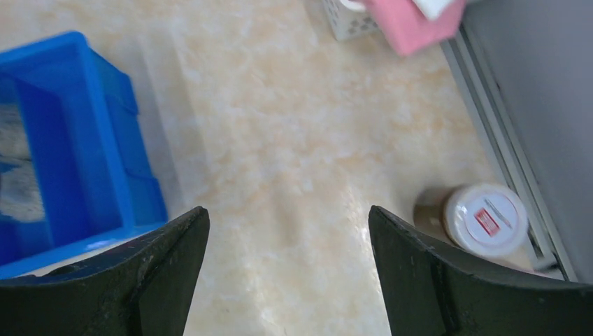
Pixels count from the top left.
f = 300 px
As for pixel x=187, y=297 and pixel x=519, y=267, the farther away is pixel x=519, y=267.
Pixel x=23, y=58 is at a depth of 27.7 cm.
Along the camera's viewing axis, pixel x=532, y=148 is 36.4 cm out.
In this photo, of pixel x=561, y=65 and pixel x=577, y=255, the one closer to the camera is pixel x=561, y=65.
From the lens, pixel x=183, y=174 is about 34.9 cm away.
